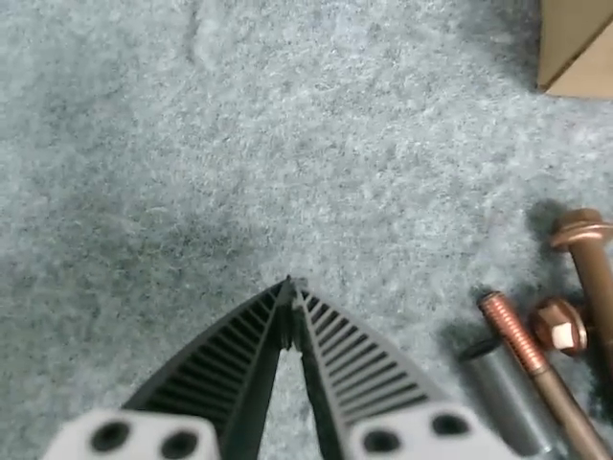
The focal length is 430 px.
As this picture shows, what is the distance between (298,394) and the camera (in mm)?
157

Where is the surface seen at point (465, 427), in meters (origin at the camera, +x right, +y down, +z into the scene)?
(0.027, 0.034, 0.074)

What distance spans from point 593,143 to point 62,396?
225 millimetres

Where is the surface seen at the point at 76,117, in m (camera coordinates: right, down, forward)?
(-0.098, -0.048, 0.185)

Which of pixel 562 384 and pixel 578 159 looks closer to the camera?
pixel 562 384

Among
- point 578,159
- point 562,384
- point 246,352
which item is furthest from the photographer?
point 578,159

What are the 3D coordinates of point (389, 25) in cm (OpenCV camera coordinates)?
(3.5, -8.7, 18.5)

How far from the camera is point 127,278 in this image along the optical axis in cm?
17.1

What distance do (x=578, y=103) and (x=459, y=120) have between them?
1.85 inches

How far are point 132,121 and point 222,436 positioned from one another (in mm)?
146

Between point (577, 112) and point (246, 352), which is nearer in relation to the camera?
point (246, 352)

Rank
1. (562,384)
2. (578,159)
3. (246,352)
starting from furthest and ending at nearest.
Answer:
(578,159) > (562,384) > (246,352)

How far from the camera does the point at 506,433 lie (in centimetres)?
14.1

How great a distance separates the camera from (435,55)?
18.0 cm

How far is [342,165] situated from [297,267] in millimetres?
45

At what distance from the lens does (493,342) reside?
0.15m

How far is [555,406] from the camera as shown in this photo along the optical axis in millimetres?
145

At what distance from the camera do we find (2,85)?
19.1 centimetres

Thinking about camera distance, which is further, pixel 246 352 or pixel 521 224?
pixel 521 224

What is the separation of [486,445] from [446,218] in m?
0.11

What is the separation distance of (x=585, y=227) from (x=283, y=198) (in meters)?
0.11

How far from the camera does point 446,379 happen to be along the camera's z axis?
0.510ft

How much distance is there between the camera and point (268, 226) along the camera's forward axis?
170 mm
